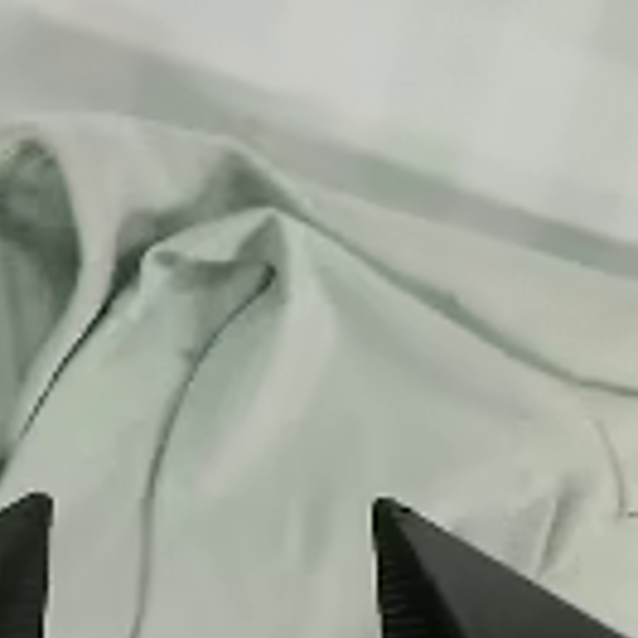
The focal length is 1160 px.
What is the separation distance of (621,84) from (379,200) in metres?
0.101

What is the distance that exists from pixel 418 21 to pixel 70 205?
4.35 inches

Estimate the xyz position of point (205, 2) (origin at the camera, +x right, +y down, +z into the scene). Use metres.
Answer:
(-0.027, -0.075, 0.275)

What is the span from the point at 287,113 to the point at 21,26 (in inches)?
3.01

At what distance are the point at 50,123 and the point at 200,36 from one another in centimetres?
4.3

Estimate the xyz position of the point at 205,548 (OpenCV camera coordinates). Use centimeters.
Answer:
(-3.2, 6.6, 32.8)

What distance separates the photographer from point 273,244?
1.017 ft

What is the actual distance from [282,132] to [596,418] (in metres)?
0.177

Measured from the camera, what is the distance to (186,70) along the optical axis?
27.7cm

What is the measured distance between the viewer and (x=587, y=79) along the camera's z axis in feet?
1.206

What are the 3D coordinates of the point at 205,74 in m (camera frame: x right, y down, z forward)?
(-0.027, -0.059, 0.281)

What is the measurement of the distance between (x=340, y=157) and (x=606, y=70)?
107 mm

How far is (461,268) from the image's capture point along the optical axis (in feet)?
1.157

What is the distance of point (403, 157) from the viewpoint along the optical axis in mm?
329

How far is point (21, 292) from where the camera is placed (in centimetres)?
27.0

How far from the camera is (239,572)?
0.338 meters

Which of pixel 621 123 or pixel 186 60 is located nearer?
pixel 186 60

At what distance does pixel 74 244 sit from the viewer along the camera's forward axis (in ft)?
0.904

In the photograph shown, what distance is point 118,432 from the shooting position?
0.300 meters
